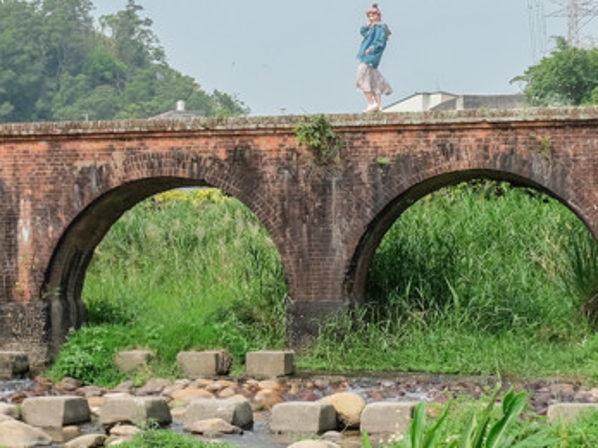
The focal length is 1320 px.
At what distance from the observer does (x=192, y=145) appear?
54.4ft

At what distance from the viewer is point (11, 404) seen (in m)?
11.2

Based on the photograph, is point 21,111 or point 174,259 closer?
point 174,259

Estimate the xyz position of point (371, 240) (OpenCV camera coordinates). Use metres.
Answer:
(0.89, 0.20, 16.59)

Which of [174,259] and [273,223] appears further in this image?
[174,259]

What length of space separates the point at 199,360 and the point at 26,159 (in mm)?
3953

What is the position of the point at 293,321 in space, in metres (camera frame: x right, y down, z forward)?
(-0.08, 1.19, 16.33)

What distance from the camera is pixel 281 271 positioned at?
1797cm

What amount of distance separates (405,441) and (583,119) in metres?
11.5

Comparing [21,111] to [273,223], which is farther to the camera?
[21,111]

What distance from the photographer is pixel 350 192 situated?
1616 cm

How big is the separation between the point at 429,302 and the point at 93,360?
14.3ft

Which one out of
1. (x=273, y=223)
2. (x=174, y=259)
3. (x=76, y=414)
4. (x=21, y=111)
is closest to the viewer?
(x=76, y=414)

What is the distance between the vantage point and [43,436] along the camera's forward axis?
956 centimetres

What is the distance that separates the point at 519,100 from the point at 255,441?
42.3 metres

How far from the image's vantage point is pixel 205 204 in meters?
22.9

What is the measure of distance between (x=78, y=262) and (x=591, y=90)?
1002 inches

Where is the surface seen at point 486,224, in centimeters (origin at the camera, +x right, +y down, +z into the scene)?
(252, 0, 1824)

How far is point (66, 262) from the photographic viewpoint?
1746 cm

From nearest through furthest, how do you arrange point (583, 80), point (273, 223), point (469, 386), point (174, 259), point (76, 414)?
point (76, 414) → point (469, 386) → point (273, 223) → point (174, 259) → point (583, 80)

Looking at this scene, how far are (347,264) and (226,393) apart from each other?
345cm

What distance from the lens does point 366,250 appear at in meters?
16.6

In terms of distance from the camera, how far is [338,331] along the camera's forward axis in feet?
52.8
